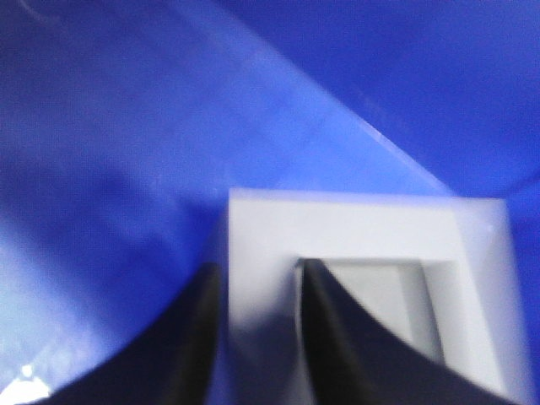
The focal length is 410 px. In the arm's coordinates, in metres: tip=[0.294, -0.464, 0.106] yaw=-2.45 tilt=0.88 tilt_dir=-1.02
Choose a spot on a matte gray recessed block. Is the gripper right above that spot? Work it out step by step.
Matte gray recessed block: at (363, 278)
Going straight down, the gripper lands at: (256, 294)
Offset right in the image ≈ 0.045 m
Offset up in the image ≈ 0.012 m
Image right, in the arm's axes = (cos(yaw), sin(yaw)) = (cos(-2.45), sin(-2.45)) = (-0.770, -0.638)
Image up, in the arm's axes = (-sin(yaw), cos(yaw)) = (0.638, -0.770)
Move = offset right × image right + offset up × image up = 0.045 × (-0.770, -0.638) + 0.012 × (0.638, -0.770) = (-0.027, -0.038) m
Target = tip + move = (0.294, -0.464) + (-0.027, -0.038) = (0.267, -0.502) m
Length of the move = √((-0.027)² + (-0.038)²) = 0.047 m
Lined up (within 0.02 m)? 0.047 ≥ 0.02, so no
